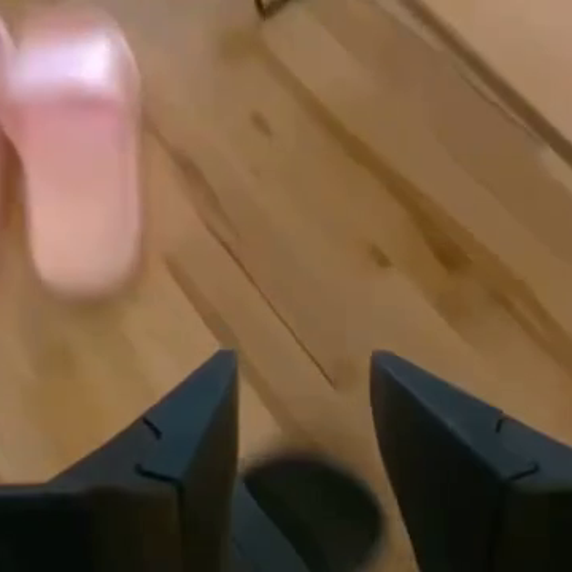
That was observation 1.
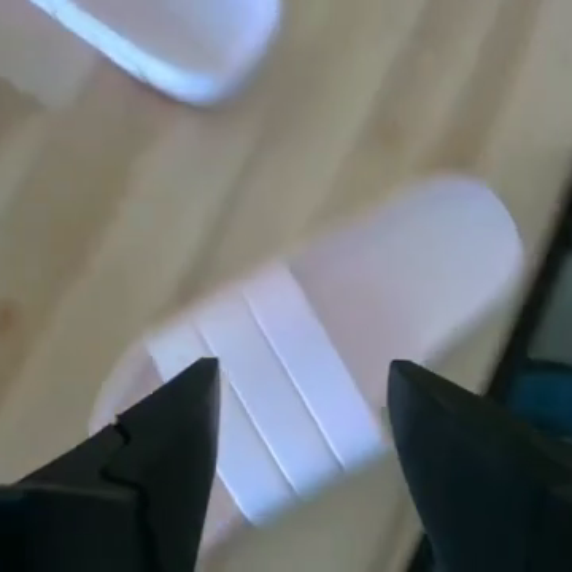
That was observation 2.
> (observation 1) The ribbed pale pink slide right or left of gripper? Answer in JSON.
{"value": "left"}
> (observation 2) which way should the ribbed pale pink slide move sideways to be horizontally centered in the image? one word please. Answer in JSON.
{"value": "left"}
